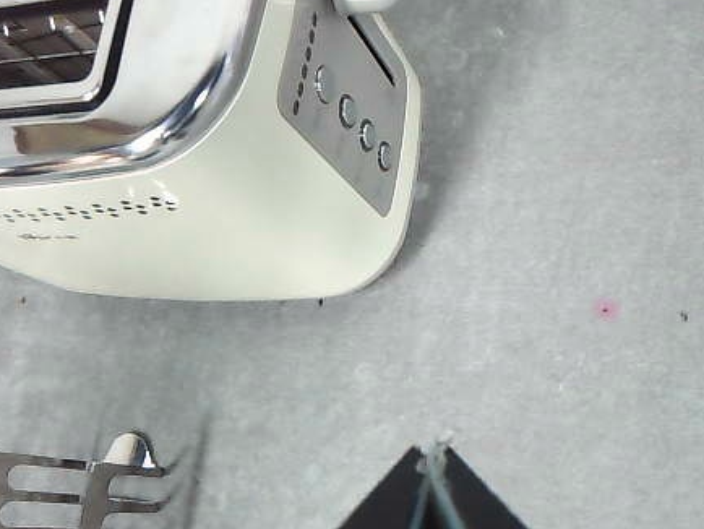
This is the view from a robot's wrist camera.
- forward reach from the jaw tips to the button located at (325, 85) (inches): 7.5
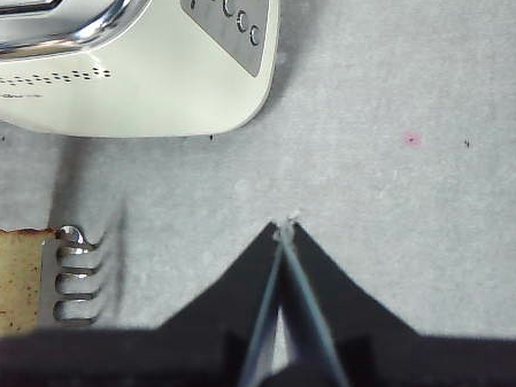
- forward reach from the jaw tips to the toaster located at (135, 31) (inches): 5.4
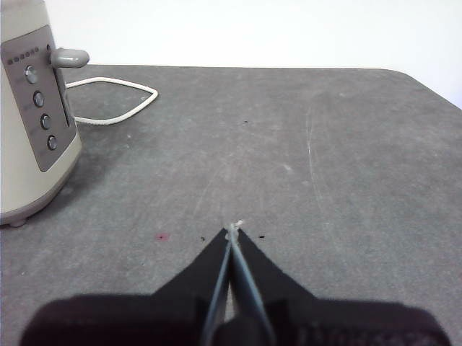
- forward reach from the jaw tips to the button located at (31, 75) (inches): 6.2
